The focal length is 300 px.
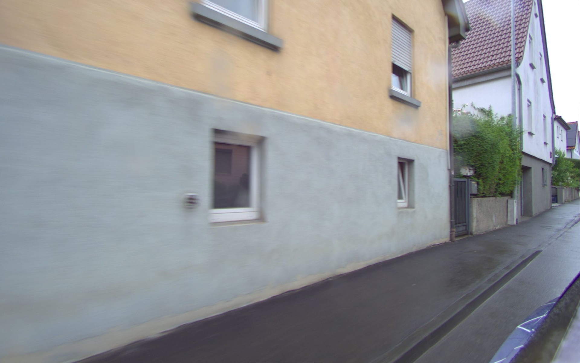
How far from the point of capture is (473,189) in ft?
25.8

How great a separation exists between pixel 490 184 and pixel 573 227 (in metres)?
4.12

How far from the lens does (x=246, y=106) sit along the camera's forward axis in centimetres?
323

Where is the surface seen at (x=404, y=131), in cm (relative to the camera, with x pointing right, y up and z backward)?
(220, 83, -559)

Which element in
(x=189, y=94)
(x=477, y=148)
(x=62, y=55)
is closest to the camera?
(x=62, y=55)

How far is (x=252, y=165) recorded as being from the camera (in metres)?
3.51

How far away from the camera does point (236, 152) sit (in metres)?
3.35

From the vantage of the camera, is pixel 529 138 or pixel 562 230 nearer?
pixel 562 230

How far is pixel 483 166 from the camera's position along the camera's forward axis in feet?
27.2

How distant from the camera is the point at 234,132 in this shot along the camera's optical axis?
3.28 m

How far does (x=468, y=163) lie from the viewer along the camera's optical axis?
8185 millimetres

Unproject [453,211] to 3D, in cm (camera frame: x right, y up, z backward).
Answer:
(407, -79, -727)

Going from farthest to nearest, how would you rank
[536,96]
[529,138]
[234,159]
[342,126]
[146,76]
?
[536,96] > [529,138] > [342,126] > [234,159] > [146,76]

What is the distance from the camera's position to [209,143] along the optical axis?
9.70 ft

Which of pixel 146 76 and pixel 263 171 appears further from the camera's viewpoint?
pixel 263 171

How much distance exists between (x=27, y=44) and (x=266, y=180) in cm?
228

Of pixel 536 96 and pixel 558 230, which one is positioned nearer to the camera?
pixel 558 230

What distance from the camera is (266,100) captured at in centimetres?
348

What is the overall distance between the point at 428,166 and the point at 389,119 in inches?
63.1

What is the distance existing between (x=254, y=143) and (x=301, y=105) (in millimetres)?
818

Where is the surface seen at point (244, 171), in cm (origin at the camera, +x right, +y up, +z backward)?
(-47, 8, -344)

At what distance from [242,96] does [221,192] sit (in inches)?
40.7

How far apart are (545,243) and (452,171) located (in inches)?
112
